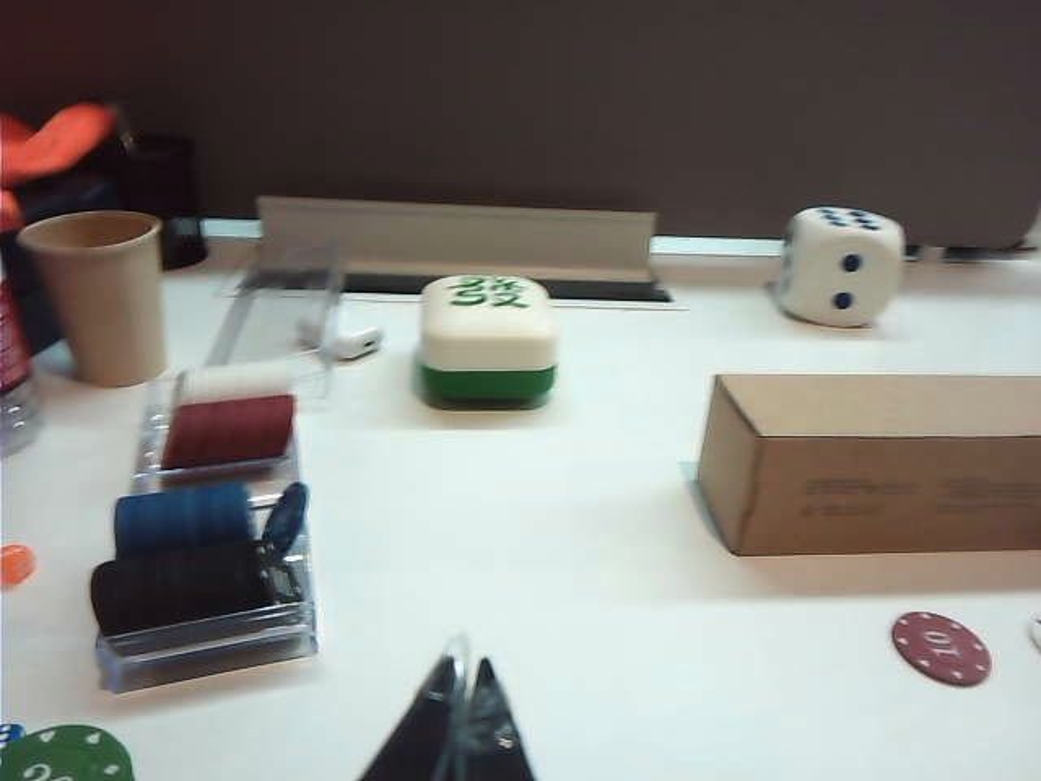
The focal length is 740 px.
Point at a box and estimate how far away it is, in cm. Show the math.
Location: (877, 466)
Opposite edges: (869, 375), (869, 554)
Size in pixels = 554 - 375 = 179 px
Real size ≈ 9.0 cm
Depth = focal length * real size / size in pixels = 740 * 9.0 / 179 = 37.2 cm
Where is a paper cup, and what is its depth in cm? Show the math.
Location: (98, 293)
Opposite edges: (89, 212), (95, 385)
Size in pixels = sqrt((95 - 89)^2 + (385 - 212)^2) = 173 px
Real size ≈ 10.6 cm
Depth = focal length * real size / size in pixels = 740 * 10.6 / 173 = 45.3 cm
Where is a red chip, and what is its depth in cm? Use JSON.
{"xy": [942, 648], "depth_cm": 31.0}
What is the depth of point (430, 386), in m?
0.45
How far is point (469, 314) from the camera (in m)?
0.44
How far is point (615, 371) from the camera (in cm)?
52.2
